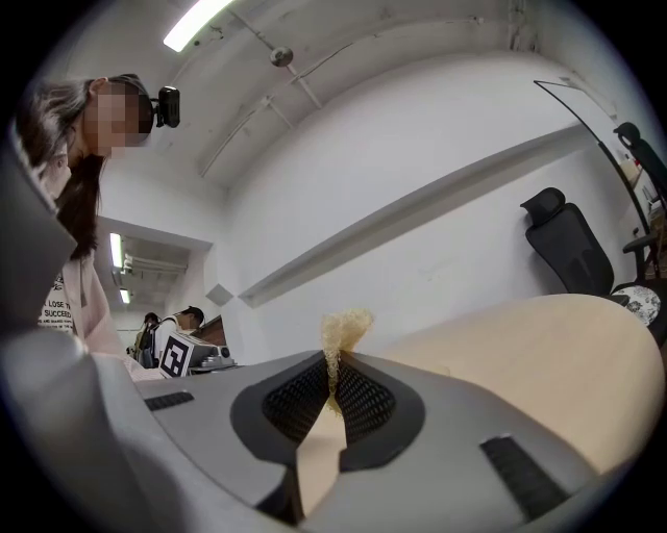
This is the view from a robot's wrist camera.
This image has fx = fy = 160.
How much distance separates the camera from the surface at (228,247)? 148.0 centimeters
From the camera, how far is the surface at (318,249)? 104.8 centimeters
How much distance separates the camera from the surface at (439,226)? 81.0 centimeters
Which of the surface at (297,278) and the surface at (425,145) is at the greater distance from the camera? the surface at (297,278)
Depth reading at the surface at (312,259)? 115.6 centimeters
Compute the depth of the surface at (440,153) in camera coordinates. 70.2 centimeters
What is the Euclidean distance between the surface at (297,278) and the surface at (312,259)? 19.4 centimeters
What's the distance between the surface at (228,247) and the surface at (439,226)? 185.7 centimeters
